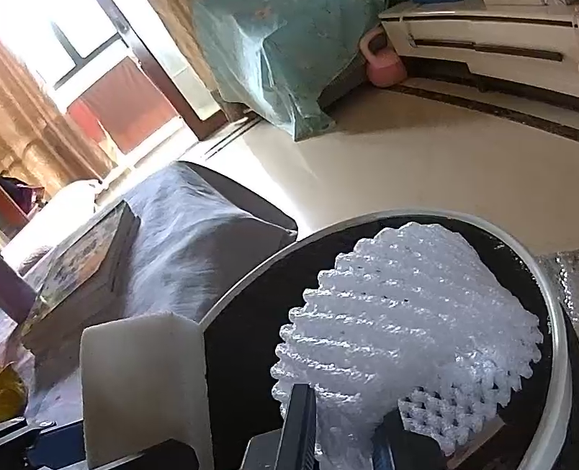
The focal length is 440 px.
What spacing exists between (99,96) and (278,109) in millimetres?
1892

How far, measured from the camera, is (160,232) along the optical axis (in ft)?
1.435

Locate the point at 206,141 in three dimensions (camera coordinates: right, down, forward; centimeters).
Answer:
(-46.7, -52.6, 242.7)

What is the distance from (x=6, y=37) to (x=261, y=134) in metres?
2.252

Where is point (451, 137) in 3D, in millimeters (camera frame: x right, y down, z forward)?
(451, -283, 1179)

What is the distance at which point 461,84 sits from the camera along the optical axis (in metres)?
1.362

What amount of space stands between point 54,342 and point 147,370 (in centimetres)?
32.6

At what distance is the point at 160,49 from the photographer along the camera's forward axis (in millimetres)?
2213

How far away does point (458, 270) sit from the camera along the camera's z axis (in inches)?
5.19

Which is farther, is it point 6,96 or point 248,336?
point 6,96

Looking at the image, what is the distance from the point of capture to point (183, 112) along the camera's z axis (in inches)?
95.18

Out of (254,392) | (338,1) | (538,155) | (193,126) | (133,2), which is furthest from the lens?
(193,126)

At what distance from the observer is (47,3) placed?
100.39 inches

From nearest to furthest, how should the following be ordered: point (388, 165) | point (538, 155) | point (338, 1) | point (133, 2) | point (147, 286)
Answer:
point (147, 286) → point (538, 155) → point (388, 165) → point (338, 1) → point (133, 2)

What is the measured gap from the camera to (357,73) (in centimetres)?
166.9

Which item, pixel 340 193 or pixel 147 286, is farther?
pixel 340 193

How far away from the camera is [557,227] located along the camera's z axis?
29.56 inches

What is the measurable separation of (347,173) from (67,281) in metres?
1.005

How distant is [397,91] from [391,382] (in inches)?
64.66

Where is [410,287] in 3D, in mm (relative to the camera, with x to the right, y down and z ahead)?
(35, 15, 126)

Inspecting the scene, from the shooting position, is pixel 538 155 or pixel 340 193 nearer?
pixel 538 155

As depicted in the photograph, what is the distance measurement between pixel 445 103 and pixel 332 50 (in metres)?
0.499

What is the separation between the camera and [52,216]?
186.6cm
